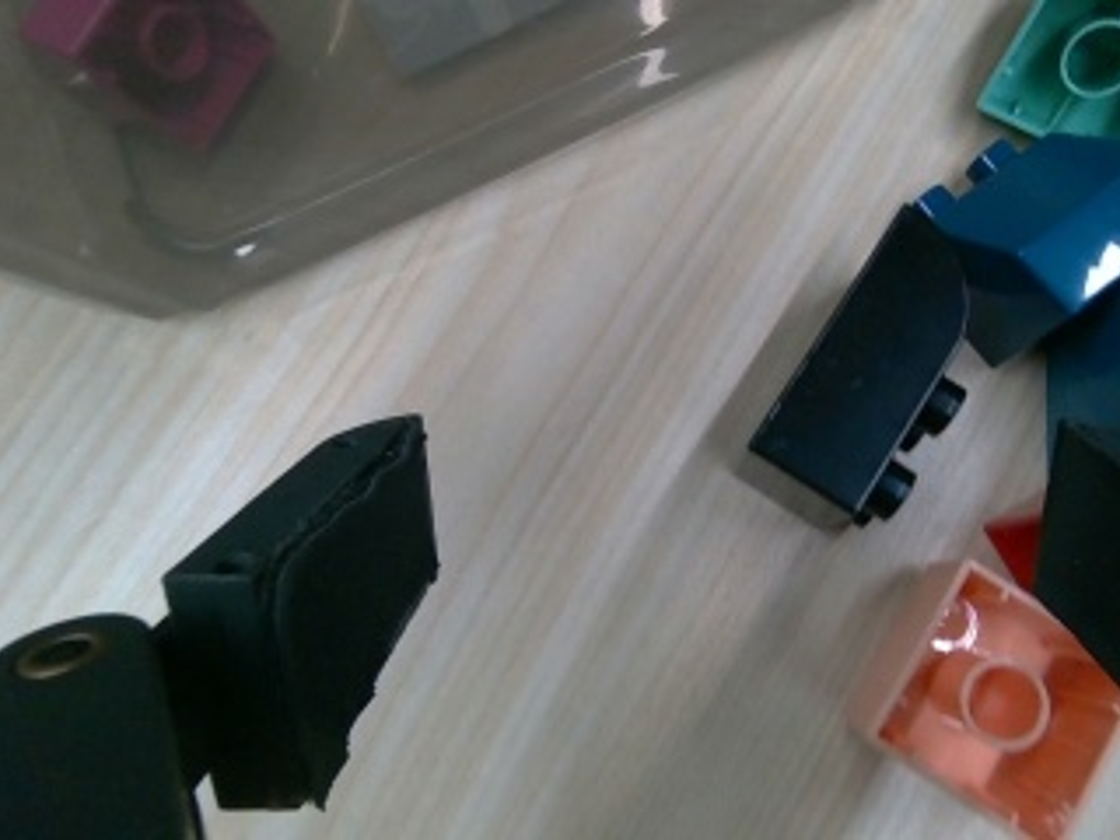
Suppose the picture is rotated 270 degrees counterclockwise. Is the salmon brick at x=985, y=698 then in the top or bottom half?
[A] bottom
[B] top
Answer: [A] bottom
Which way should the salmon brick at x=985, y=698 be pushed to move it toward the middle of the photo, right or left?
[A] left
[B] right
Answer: [A] left
